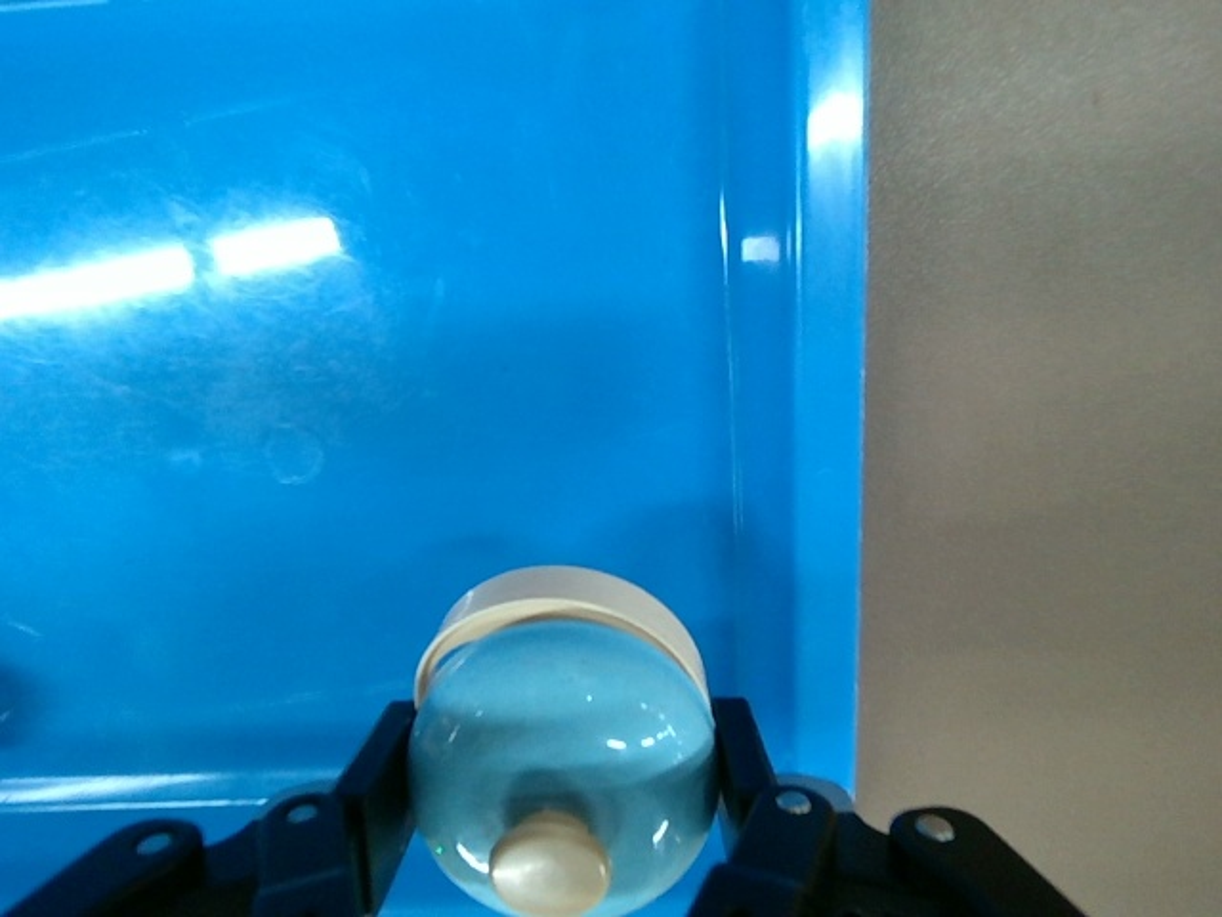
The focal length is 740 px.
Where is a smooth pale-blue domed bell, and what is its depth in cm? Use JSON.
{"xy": [560, 753], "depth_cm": 12.1}
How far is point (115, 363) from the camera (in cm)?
18.9
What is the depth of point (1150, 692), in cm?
20.4
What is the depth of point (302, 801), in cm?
11.4
